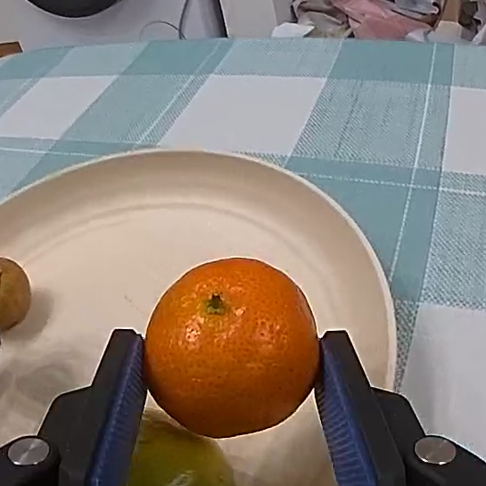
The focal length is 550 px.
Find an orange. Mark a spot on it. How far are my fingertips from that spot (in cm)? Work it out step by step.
Where the fingertips would meet: pixel (234, 368), depth ≈ 12.9 cm
Orange: pixel (231, 344), depth ≈ 10.6 cm
Forward = object depth - fingertip depth = 10.6 - 12.9 = -2.3 cm
Right of the fingertips ≈ -0.1 cm
Down from the fingertips ≈ -1.2 cm
Distance = sqrt(forward^2 + right^2 + down^2) = sqrt((-2.3)^2 + (-0.1)^2 + (-1.2)^2) = 2.6 cm
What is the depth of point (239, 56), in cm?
35.7
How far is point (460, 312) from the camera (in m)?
0.181
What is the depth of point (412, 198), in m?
0.228
